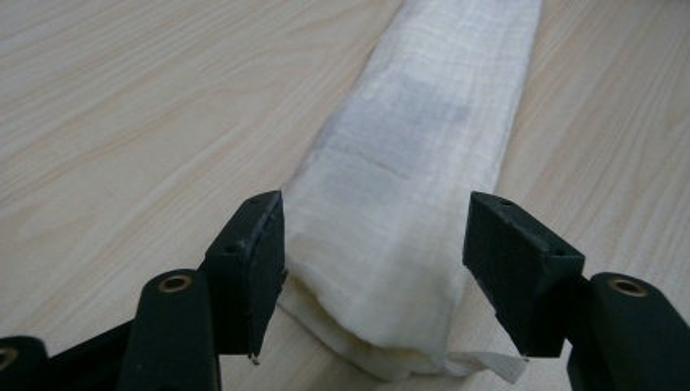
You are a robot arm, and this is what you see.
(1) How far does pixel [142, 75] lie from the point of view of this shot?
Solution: 181 mm
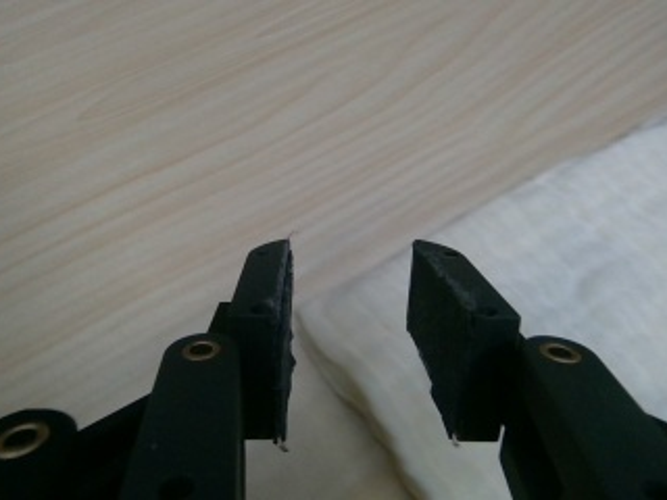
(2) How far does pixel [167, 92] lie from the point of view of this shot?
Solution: 216 mm
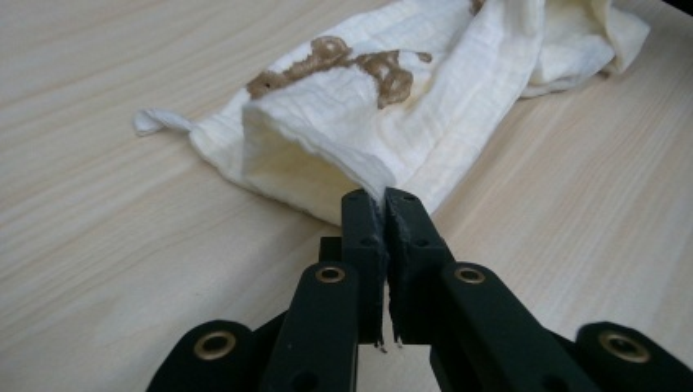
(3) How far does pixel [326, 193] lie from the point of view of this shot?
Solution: 128 mm
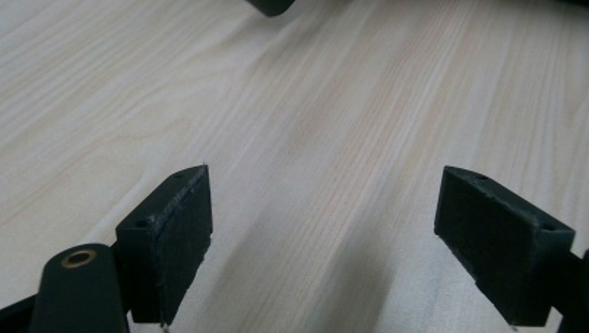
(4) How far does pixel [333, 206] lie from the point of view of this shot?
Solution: 133 mm
